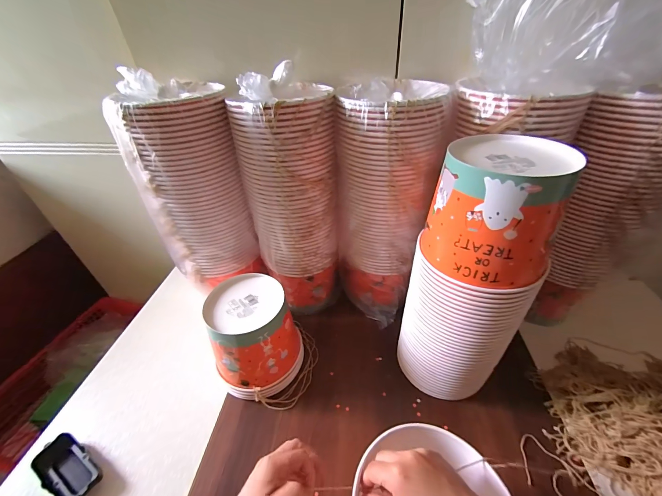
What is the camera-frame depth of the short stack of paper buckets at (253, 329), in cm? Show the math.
Opposite edges: (238, 275), (270, 397)
Real span parallel to the image plane ≈ 22.3 cm
Span in the image = √((270 − 238)² + (397 − 275)²) = 126 px
Focal length ≈ 290 px
Distance = focal length × real span ÷ span in the image = 290 × 22.3 ÷ 126 = 51.3 cm
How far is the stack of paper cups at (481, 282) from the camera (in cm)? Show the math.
Opposite edges: (524, 136), (430, 396)
Real span parallel to the image plane ≈ 40.0 cm
Span in the image = √((524 − 430)² + (396 − 136)²) = 276 px
Distance = focal length × real span ÷ span in the image = 290 × 40.0 ÷ 276 = 42.0 cm
